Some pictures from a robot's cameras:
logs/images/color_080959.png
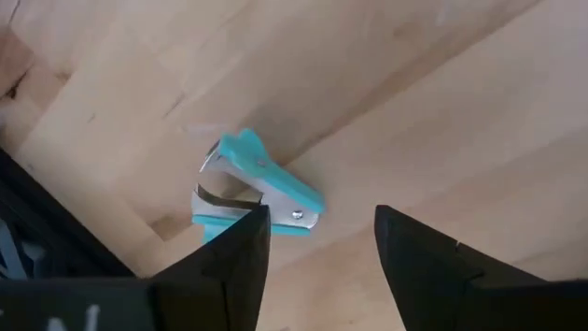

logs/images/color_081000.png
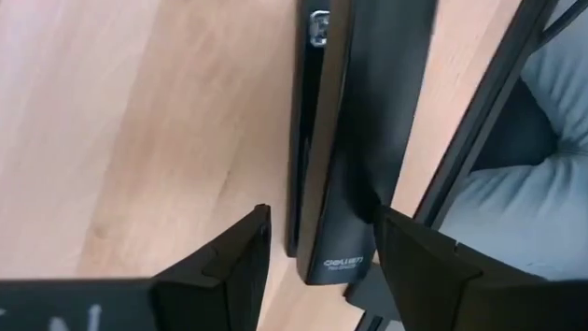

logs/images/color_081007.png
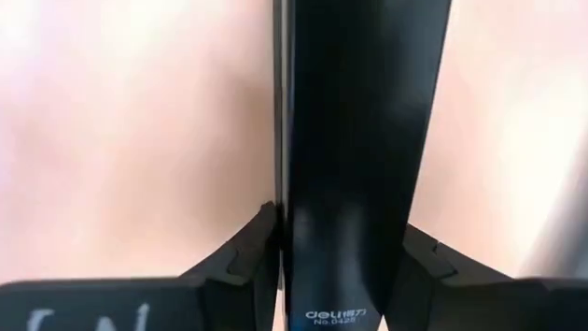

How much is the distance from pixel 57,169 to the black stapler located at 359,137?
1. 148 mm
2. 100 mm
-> 2.
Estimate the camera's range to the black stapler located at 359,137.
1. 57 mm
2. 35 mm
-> 1.
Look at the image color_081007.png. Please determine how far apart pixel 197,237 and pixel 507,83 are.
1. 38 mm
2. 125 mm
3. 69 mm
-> 2.
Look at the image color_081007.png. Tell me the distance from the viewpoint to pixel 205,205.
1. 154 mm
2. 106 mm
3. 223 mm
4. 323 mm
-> 2.
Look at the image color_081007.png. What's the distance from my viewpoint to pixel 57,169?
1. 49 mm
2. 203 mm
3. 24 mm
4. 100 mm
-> 4.
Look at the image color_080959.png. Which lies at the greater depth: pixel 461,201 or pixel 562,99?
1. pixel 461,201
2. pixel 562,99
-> 1.
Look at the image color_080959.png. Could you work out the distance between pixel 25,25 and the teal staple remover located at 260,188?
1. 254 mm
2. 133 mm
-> 2.
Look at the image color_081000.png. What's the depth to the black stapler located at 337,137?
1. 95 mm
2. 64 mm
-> 1.
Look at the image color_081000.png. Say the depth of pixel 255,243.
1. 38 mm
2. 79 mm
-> 2.
